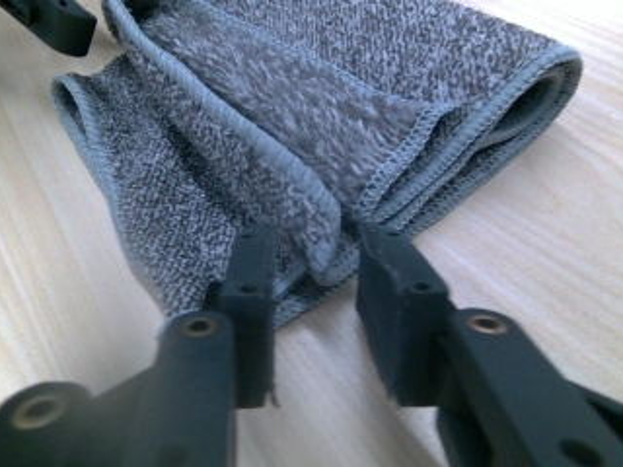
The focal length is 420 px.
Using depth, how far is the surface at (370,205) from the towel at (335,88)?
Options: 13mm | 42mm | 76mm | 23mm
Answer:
42mm
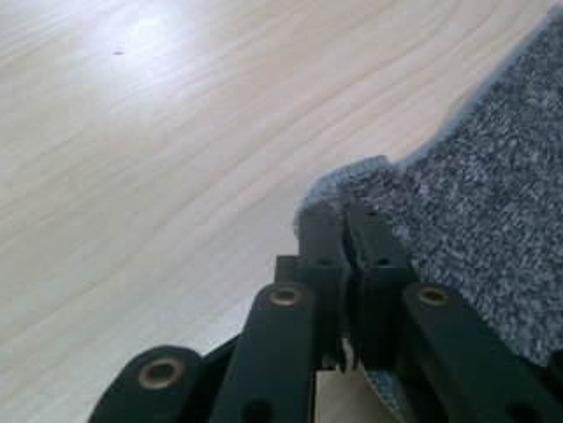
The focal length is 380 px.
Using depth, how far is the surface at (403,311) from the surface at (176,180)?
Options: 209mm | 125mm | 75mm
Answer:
125mm
